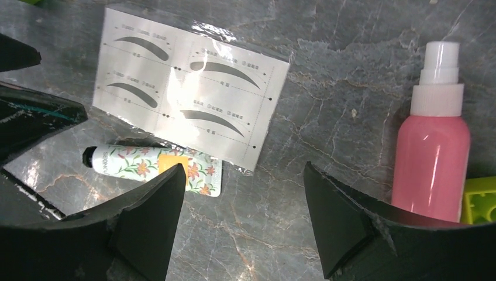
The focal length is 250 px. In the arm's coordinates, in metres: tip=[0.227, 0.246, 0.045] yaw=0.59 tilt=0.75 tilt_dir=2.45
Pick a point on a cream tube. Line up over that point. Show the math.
Cream tube: pixel (135, 163)
Where the gripper would land: (258, 155)
Error right in the image ~ -0.093 m
Error up in the image ~ -0.008 m
Image right, in the arm's axes = (cos(yaw), sin(yaw)) = (cos(0.59), sin(0.59)) = (0.831, 0.556)
Image up, in the arm's axes = (-sin(yaw), cos(yaw)) = (-0.556, 0.831)
Move = error right * image right + error up * image up = -0.093 * (0.831, 0.556) + (-0.008) * (-0.556, 0.831) = (-0.073, -0.058) m
Target = tip + move = (0.227, 0.246) + (-0.073, -0.058) = (0.154, 0.188) m
Distance to move = sqrt((-0.073)**2 + (-0.058)**2) = 0.093 m
Lined up to begin with (within 0.02 m)? 0.093 >= 0.02, so no
